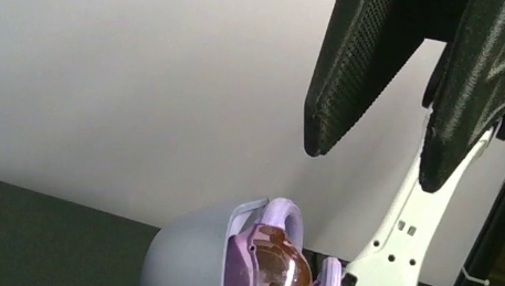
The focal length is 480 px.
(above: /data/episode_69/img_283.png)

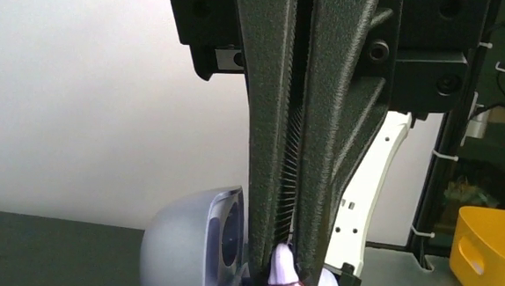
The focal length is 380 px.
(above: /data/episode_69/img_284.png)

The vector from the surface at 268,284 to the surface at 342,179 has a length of 37 millimeters.
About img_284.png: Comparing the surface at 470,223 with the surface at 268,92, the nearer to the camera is the surface at 268,92.
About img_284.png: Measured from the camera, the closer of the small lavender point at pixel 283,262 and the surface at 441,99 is the small lavender point at pixel 283,262.
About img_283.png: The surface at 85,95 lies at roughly 678 millimeters from the camera.
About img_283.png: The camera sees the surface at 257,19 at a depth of 625 millimeters.
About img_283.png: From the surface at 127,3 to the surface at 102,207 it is 292 millimeters.
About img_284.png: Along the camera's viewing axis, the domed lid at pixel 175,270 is 72 millimeters out.
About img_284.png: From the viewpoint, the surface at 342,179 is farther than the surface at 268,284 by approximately 25 millimeters.
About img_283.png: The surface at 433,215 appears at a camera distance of 409 millimeters.
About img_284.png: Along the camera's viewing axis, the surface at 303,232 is 78 millimeters out.
